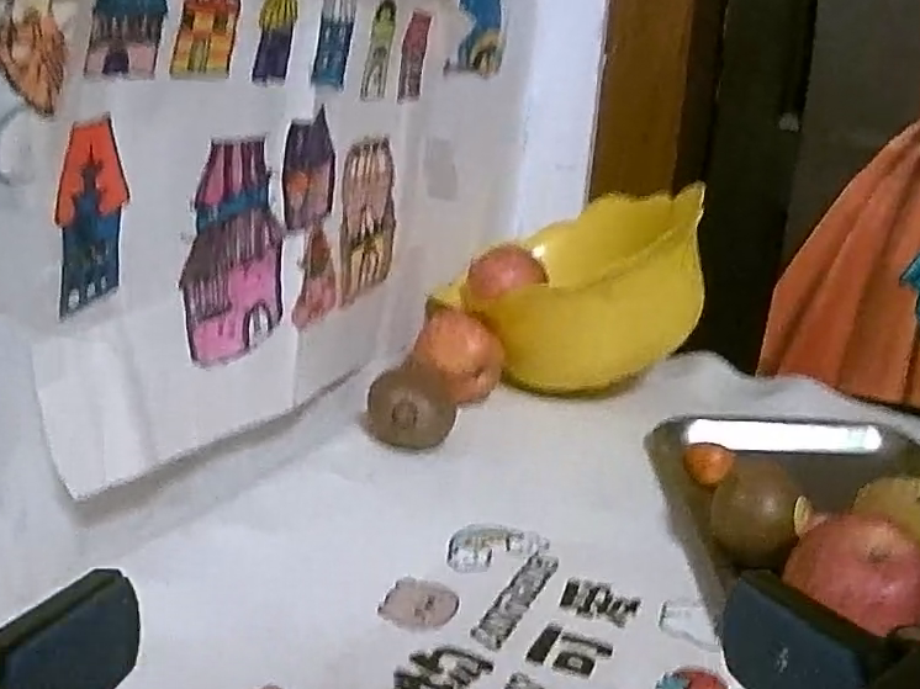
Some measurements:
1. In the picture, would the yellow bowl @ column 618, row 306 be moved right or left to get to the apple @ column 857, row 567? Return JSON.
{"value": "right"}
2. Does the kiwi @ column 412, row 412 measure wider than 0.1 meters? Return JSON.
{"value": false}
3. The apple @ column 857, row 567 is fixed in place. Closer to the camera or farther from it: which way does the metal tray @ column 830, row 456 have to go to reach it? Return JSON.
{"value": "closer"}
